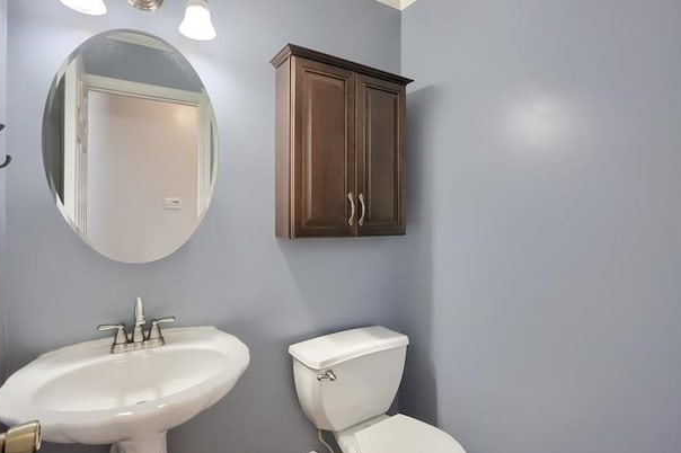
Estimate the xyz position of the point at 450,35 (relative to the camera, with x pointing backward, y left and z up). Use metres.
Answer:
(-1.61, -0.51, 0.89)

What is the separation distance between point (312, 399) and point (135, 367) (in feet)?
2.17

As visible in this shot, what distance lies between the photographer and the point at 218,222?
1376 mm

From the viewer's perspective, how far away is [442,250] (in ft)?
5.45

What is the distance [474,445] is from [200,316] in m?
1.28

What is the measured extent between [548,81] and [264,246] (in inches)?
49.7

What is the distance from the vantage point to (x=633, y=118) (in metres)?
1.07

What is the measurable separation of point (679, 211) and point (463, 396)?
1.07 m

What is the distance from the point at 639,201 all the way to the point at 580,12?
2.20 feet

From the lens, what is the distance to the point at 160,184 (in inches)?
50.6

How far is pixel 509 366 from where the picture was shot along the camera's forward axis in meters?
1.40

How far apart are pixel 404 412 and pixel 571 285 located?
1.12 m

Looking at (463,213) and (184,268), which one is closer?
(184,268)

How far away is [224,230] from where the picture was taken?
1.39 m

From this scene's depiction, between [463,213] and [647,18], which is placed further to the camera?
[463,213]

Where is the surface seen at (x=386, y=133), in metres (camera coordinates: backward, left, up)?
(-1.60, -0.21, 0.43)

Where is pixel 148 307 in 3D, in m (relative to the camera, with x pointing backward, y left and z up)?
(-1.25, 0.68, -0.28)

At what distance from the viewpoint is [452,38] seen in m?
1.60

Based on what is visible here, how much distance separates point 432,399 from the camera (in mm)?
1710

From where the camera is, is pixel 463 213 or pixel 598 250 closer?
pixel 598 250

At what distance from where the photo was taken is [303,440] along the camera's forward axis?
1601mm
